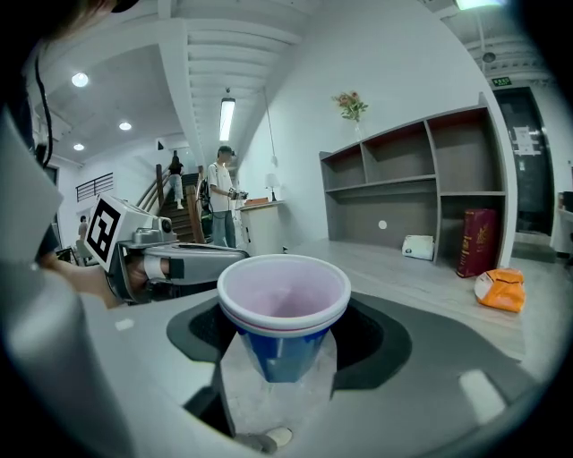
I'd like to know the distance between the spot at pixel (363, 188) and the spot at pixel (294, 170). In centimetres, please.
85 cm

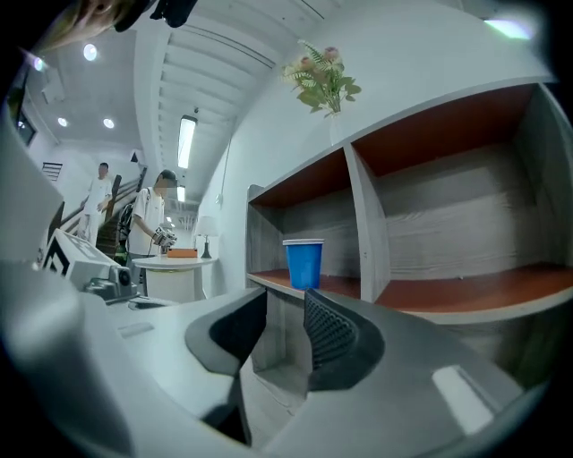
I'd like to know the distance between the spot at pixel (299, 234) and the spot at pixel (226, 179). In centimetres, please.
118 cm

